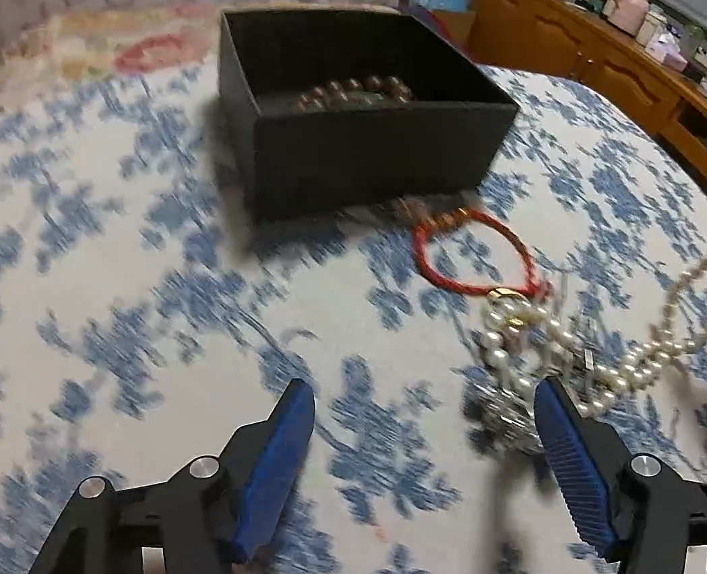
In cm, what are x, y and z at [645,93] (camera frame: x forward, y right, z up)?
(98.0, 91.0, 63.5)

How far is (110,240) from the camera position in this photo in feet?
0.530

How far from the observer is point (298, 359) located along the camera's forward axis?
0.145 meters

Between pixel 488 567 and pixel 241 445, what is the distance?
3.53 inches

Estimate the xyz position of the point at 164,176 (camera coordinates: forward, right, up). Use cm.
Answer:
(18.9, -9.7, 5.4)

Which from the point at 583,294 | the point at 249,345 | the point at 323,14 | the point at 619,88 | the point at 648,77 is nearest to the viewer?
the point at 249,345

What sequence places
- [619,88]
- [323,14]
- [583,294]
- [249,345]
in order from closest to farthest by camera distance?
[249,345] < [583,294] < [323,14] < [619,88]

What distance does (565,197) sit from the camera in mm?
235

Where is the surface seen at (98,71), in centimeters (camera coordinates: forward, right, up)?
(74.6, -63.0, 49.0)

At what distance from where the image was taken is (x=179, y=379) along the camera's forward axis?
0.133 m

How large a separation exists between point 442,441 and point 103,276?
5.81 inches

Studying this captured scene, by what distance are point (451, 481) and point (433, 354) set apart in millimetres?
49

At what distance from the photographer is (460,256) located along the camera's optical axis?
188mm

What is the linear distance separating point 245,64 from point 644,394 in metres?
0.286

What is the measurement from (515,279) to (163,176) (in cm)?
18.0

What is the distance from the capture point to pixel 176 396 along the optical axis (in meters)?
0.130

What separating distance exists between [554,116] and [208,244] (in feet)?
0.986

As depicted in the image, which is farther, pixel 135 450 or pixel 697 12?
pixel 697 12

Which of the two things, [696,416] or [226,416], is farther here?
[696,416]

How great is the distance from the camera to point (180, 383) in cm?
13.3

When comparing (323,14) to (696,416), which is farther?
(323,14)

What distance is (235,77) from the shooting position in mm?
163

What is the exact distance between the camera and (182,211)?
177 millimetres
